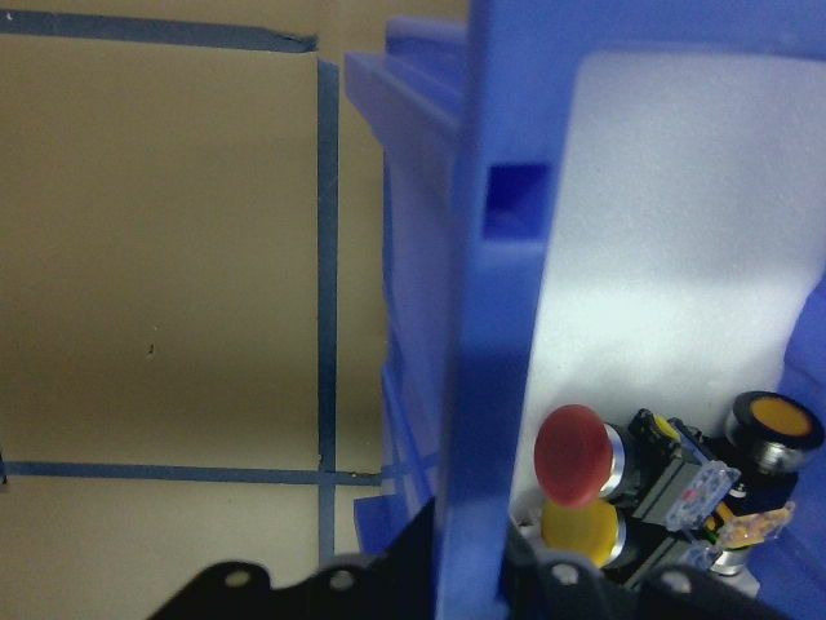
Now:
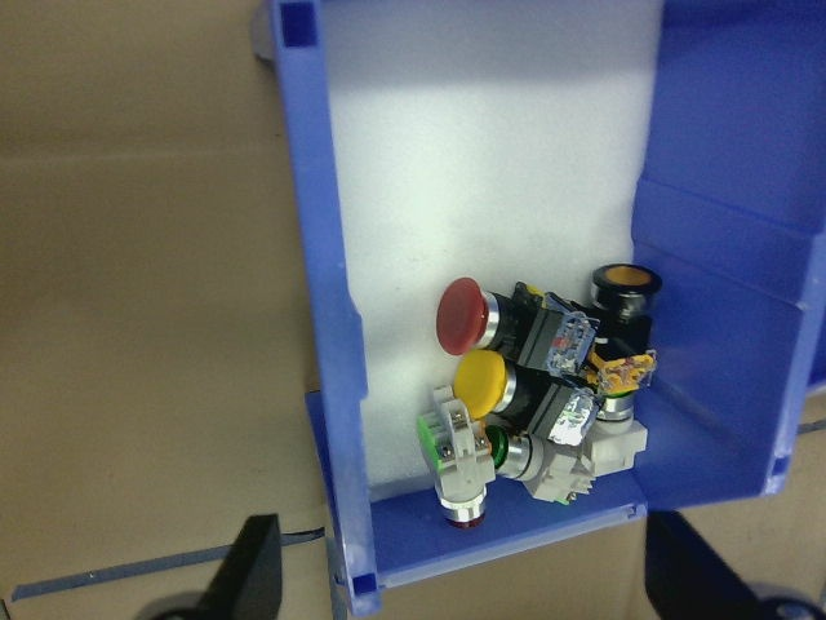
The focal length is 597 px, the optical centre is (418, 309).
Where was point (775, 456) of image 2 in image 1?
out of view
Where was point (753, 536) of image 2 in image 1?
out of view
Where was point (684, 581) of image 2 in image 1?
on the gripper
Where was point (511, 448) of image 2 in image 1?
out of view
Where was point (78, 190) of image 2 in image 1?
out of view
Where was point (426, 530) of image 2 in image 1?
out of view
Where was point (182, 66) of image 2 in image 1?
out of view
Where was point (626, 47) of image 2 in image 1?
out of view
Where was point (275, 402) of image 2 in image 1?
out of view
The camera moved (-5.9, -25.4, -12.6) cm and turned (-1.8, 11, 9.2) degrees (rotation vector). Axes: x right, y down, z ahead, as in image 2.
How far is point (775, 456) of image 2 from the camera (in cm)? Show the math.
Same point in image 1: out of view, so can't triangulate
Estimated depth: about 27.0 cm
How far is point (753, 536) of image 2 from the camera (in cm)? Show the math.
Same point in image 1: out of view, so can't triangulate
Estimated depth: about 51.8 cm
